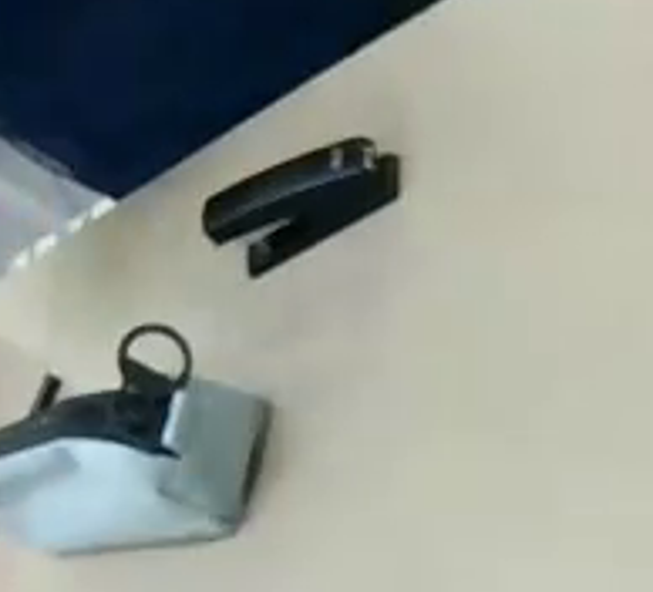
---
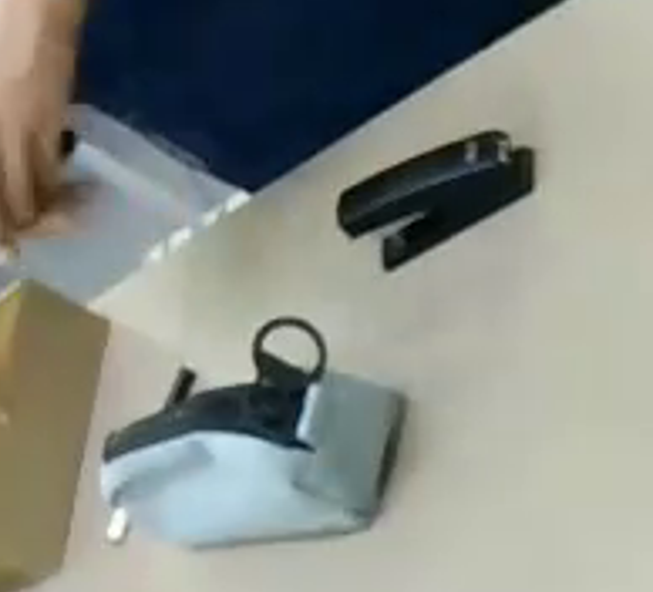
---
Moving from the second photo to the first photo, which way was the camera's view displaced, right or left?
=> Right
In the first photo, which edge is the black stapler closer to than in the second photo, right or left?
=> Left
